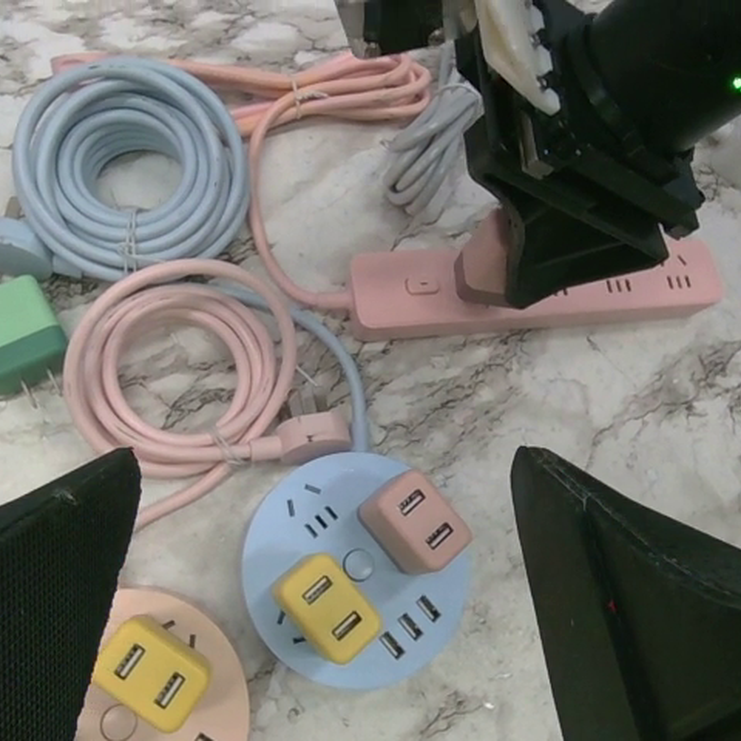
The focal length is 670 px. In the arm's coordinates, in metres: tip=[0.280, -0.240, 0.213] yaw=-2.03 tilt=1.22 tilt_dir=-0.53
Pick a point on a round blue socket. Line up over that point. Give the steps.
Round blue socket: pixel (304, 521)
Going straight down, the gripper lands at: (268, 538)
Error right in the image ≈ 0.016 m
Error up in the image ≈ 0.008 m
Image right, in the arm's axes = (cos(yaw), sin(yaw)) = (cos(-2.03), sin(-2.03)) = (-0.443, -0.896)
Image up, in the arm's axes = (-sin(yaw), cos(yaw)) = (0.896, -0.443)
Move = error right × image right + error up × image up = 0.016 × (-0.443, -0.896) + 0.008 × (0.896, -0.443) = (0.000, -0.018) m
Target = tip + move = (0.280, -0.240) + (0.000, -0.018) = (0.280, -0.258) m
Length of the move = √(0.000² + (-0.018)²) = 0.018 m
Lined up before the move (within 0.02 m)? 0.018 < 0.02, so yes
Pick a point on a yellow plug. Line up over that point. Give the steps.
Yellow plug: pixel (321, 601)
Going straight down, the gripper lands at: (268, 538)
Error right in the image ≈ 0.018 m
Error up in the image ≈ -0.028 m
Image right, in the arm's axes = (cos(yaw), sin(yaw)) = (cos(-2.03), sin(-2.03)) = (-0.443, -0.896)
Image up, in the arm's axes = (-sin(yaw), cos(yaw)) = (0.896, -0.443)
Move = error right × image right + error up × image up = 0.018 × (-0.443, -0.896) + (-0.028) × (0.896, -0.443) = (-0.033, -0.004) m
Target = tip + move = (0.280, -0.240) + (-0.033, -0.004) = (0.247, -0.244) m
Length of the move = √((-0.033)² + (-0.004)²) = 0.033 m
Lined up before the move (within 0.02 m)? 0.033 ≥ 0.02, so no
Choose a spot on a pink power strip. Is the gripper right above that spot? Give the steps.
Pink power strip: pixel (408, 307)
Going straight down, the gripper lands at: (268, 538)
Error right in the image ≈ 0.069 m
Error up in the image ≈ 0.121 m
Image right, in the arm's axes = (cos(yaw), sin(yaw)) = (cos(-2.03), sin(-2.03)) = (-0.443, -0.896)
Image up, in the arm's axes = (-sin(yaw), cos(yaw)) = (0.896, -0.443)
Move = error right × image right + error up × image up = 0.069 × (-0.443, -0.896) + 0.121 × (0.896, -0.443) = (0.078, -0.115) m
Target = tip + move = (0.280, -0.240) + (0.078, -0.115) = (0.358, -0.355) m
Length of the move = √(0.078² + (-0.115)²) = 0.139 m
Lined up (within 0.02 m)? 0.139 ≥ 0.02, so no
